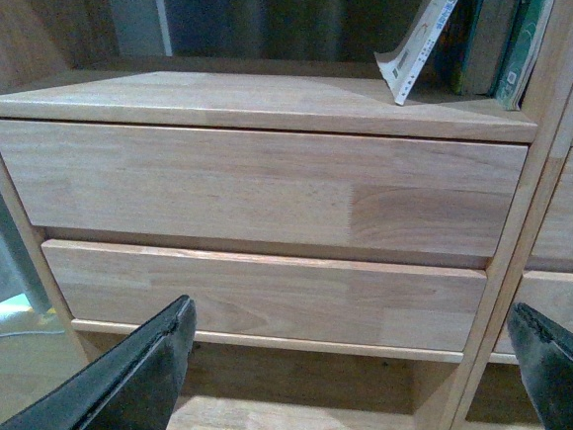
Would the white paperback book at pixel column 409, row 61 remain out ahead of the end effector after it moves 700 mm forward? Nope
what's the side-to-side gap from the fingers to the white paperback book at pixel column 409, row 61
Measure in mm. Best guess: 91 mm right.
